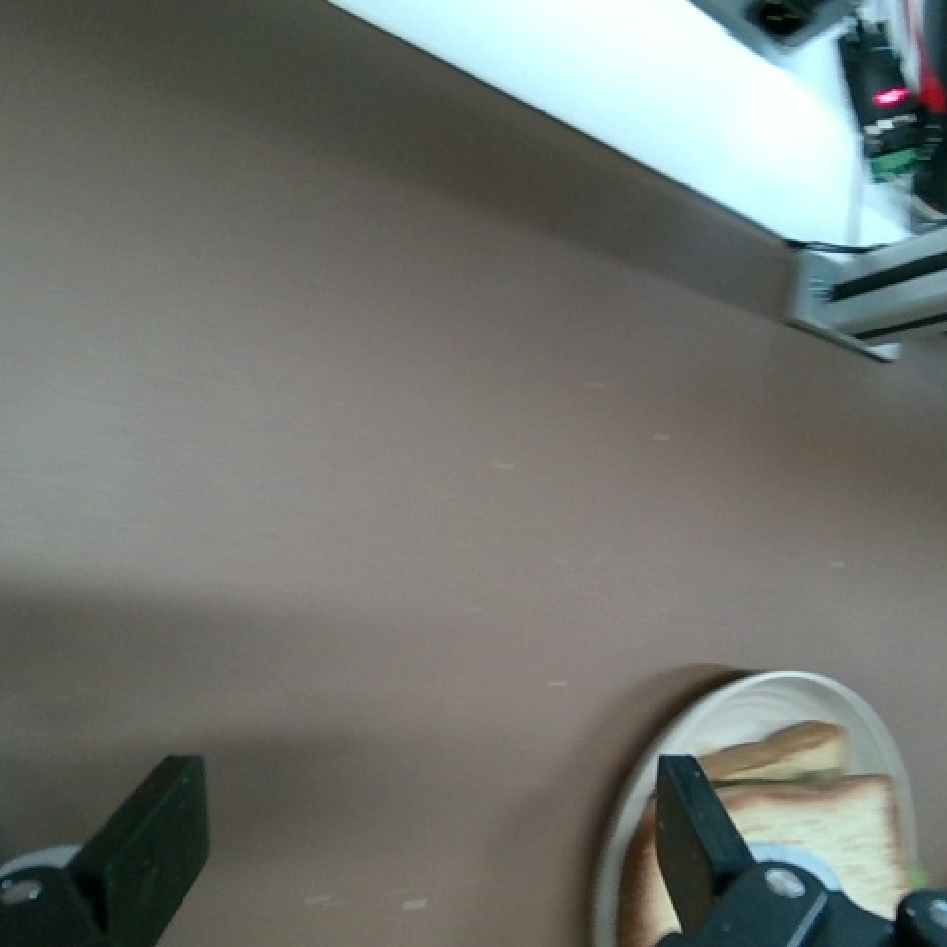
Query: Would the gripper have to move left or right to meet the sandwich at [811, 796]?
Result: right
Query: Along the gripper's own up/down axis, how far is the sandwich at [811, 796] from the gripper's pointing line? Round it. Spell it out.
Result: eleven centimetres down
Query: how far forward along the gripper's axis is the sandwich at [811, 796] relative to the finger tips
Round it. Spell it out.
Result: twenty centimetres
